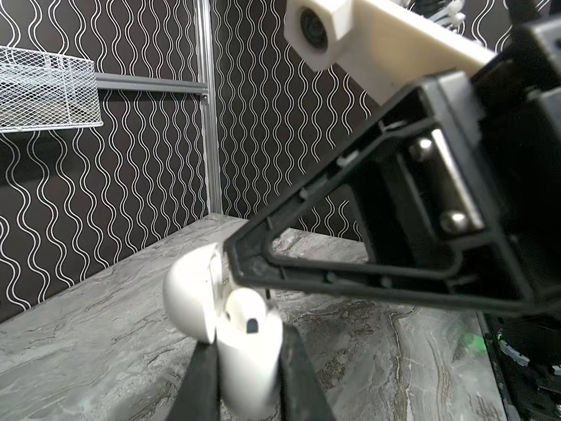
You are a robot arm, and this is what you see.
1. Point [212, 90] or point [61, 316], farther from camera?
point [212, 90]
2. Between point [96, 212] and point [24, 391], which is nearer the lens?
point [24, 391]
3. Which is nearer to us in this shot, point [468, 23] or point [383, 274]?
point [383, 274]
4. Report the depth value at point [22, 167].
around 46.7 centimeters
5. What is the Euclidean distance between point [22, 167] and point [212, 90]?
around 55.2 centimeters
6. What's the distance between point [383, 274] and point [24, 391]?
around 48.4 centimeters
